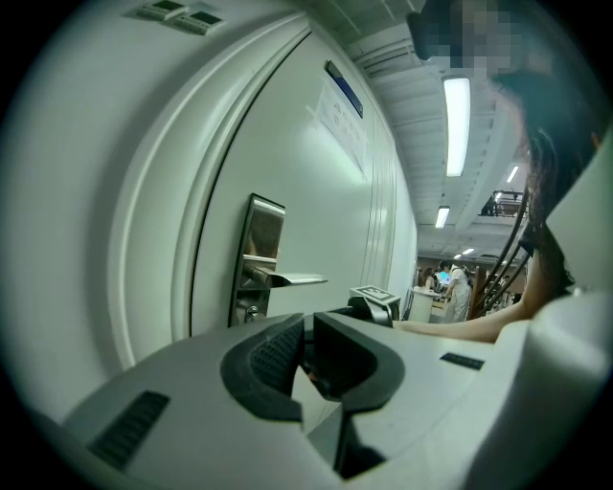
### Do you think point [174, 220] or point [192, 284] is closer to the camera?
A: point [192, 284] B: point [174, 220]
B

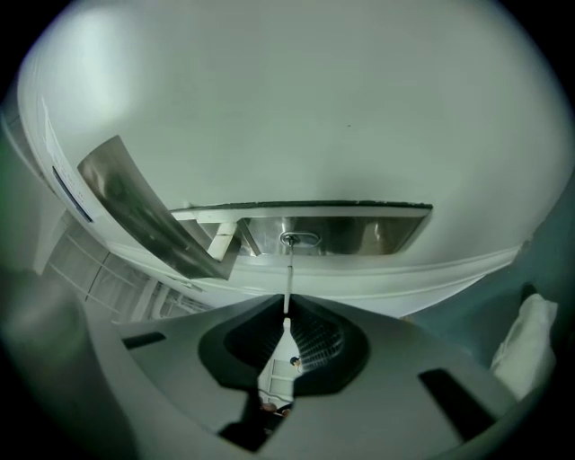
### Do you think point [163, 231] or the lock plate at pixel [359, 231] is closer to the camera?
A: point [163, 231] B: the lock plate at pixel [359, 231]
A

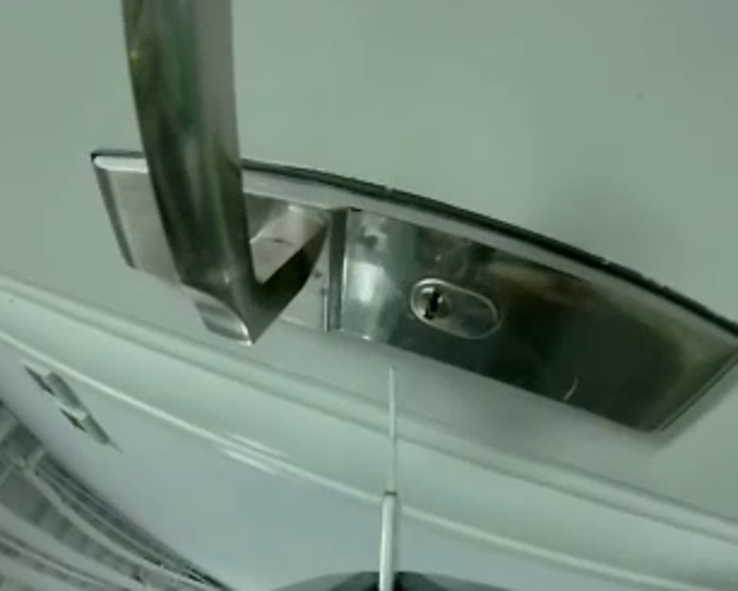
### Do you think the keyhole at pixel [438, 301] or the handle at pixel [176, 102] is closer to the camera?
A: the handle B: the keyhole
A

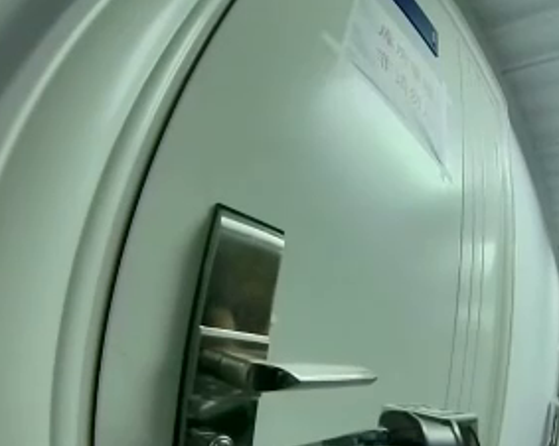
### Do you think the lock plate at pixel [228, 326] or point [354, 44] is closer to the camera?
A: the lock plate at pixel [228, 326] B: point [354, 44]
A

